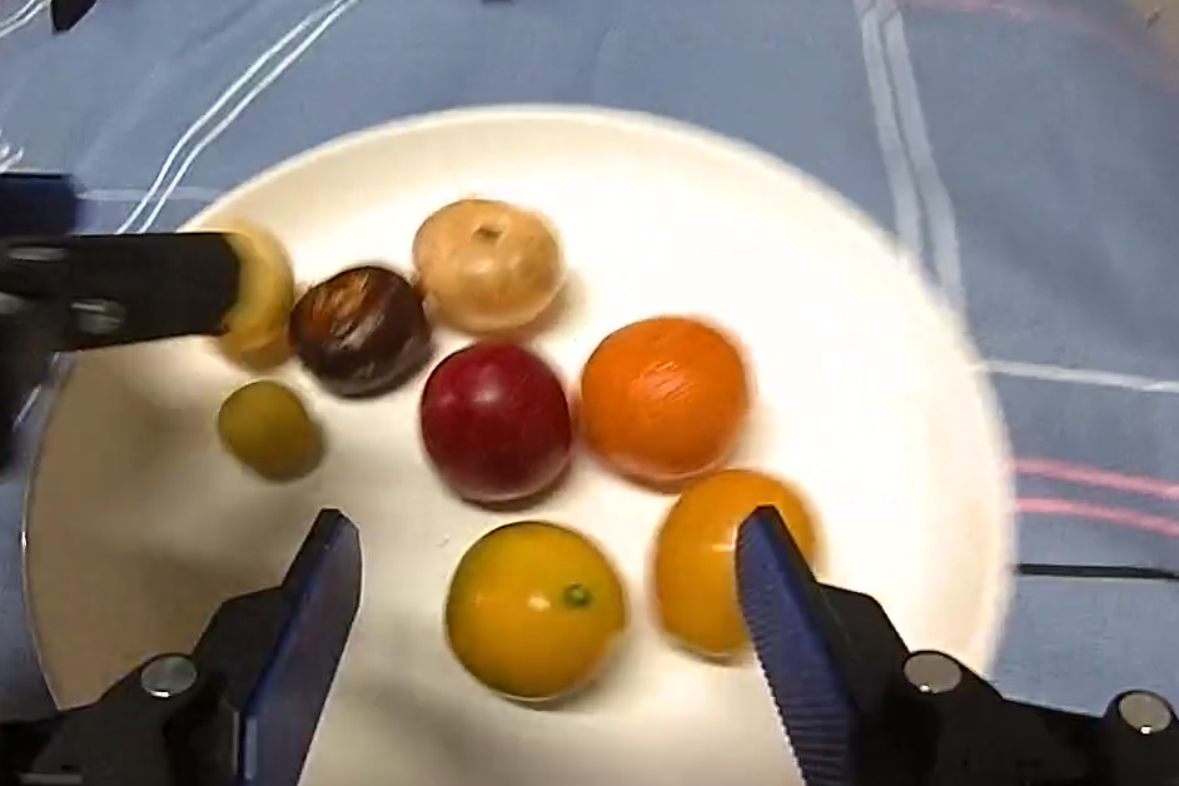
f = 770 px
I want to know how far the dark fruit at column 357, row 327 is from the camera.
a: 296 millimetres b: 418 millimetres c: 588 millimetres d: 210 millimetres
d
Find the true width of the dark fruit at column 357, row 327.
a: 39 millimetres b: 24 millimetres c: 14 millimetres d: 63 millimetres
a
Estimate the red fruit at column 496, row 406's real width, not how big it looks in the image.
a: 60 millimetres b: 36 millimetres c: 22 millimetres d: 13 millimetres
b
